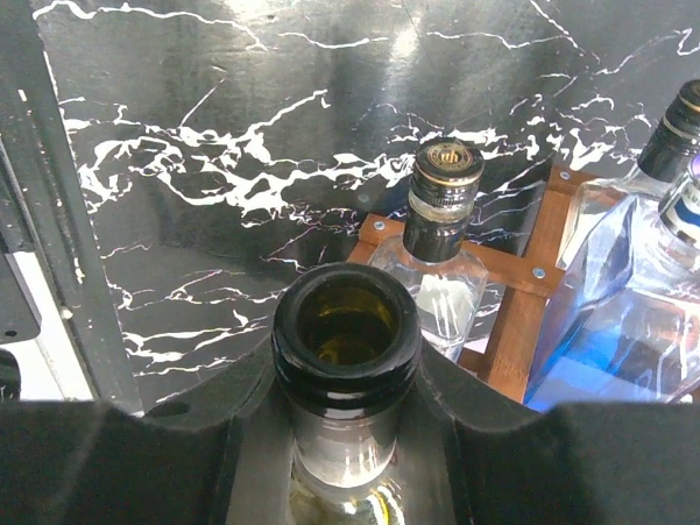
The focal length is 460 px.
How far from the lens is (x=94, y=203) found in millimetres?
234

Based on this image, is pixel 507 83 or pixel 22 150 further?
pixel 507 83

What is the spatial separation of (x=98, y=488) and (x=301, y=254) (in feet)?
0.95

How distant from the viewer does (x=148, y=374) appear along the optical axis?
360mm

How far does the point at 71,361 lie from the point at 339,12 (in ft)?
0.97

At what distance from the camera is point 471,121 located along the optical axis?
0.28 metres

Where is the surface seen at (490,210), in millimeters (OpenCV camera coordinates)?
(112, -42, 362)

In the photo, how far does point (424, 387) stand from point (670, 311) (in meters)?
0.14

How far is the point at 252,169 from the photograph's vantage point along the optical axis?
25.4cm

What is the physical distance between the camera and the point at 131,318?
306 mm

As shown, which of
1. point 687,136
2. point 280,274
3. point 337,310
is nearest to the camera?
point 337,310

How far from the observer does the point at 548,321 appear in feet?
0.83

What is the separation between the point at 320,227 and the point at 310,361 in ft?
0.74

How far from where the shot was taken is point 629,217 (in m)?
0.20

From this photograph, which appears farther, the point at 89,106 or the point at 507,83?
the point at 507,83

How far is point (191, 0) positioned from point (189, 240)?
13.4 cm

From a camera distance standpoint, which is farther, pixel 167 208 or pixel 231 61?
pixel 167 208

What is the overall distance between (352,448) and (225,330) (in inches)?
10.62

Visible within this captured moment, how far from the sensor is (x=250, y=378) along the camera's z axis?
91 mm

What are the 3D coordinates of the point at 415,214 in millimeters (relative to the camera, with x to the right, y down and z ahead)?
(29, -22, 207)

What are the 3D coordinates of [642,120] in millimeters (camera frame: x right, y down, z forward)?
(225, -109, 346)

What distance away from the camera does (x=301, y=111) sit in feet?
0.78

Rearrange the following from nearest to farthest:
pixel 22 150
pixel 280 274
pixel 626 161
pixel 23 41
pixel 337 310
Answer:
pixel 337 310, pixel 23 41, pixel 22 150, pixel 280 274, pixel 626 161
